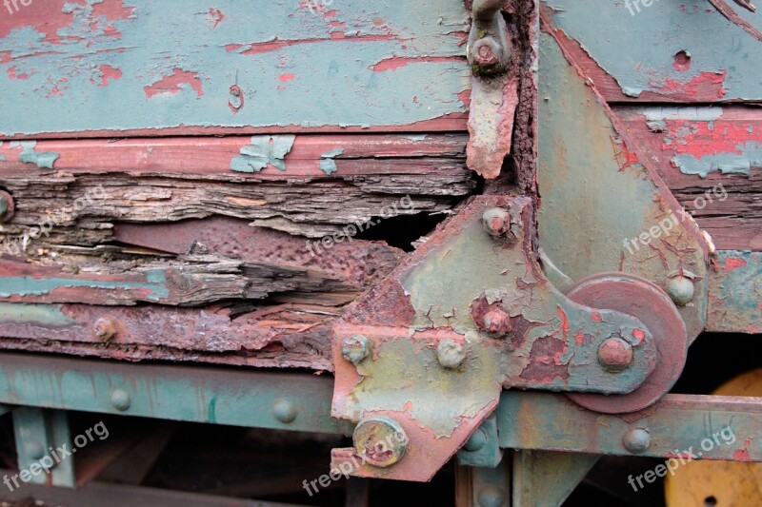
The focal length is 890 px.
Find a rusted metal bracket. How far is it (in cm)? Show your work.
Location: (470, 344)
Endpoints: (332, 410), (624, 313)
Size in the image = sqrt((624 - 332)^2 + (410 - 313)^2) = 308 px
Physical size: about 30.4 cm
Depth = focal length * physical size / size in the image = 890 * 30.4 / 308 = 87.8 cm
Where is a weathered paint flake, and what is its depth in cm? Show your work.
Location: (264, 153)
Endpoints: (230, 166), (295, 138)
Size in the image = sqrt((295 - 230)^2 + (166 - 138)^2) = 71 px
Physical size: about 7.6 cm
Depth = focal length * physical size / size in the image = 890 * 7.6 / 71 = 95.3 cm
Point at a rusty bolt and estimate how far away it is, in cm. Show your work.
Location: (380, 440)
Endpoints: (354, 430), (405, 451)
Size in the image = sqrt((405 - 354)^2 + (451 - 430)^2) = 55 px
Physical size: about 5.4 cm
Depth = focal length * physical size / size in the image = 890 * 5.4 / 55 = 87.4 cm
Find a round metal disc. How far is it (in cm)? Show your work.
Location: (655, 322)
Endpoints: (625, 273), (649, 405)
Size in the image = sqrt((649 - 625)^2 + (405 - 273)^2) = 134 px
Physical size: about 13.4 cm
Depth = focal length * physical size / size in the image = 890 * 13.4 / 134 = 89.0 cm
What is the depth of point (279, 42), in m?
0.938
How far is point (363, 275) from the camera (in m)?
0.960
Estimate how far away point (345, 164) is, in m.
0.940
